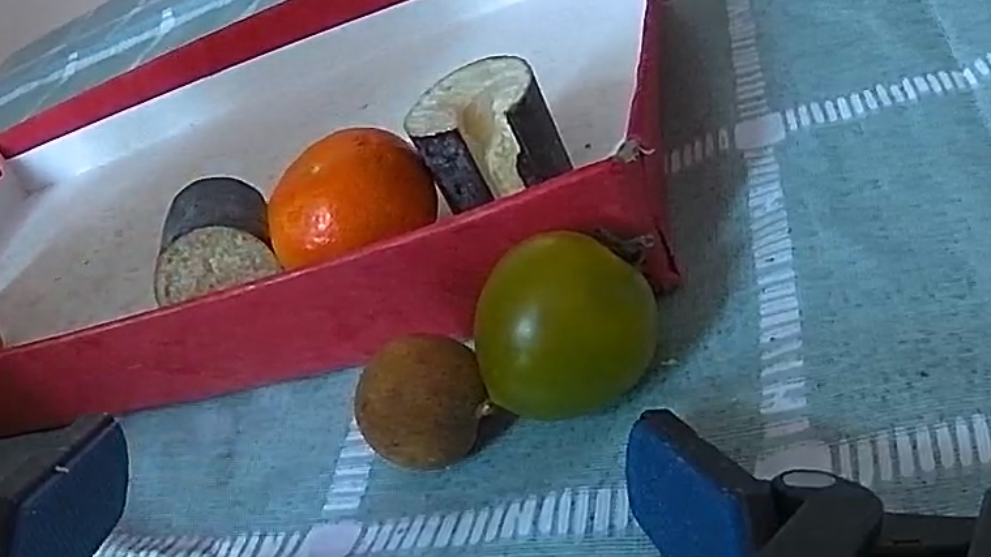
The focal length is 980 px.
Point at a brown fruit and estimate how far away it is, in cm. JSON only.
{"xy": [421, 401], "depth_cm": 17.9}
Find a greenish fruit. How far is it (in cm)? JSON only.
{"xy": [566, 318], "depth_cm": 16.7}
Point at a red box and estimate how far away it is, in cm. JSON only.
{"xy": [43, 236], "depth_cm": 39.9}
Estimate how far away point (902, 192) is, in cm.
18.4
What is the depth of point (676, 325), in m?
0.190
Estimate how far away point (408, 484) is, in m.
0.190
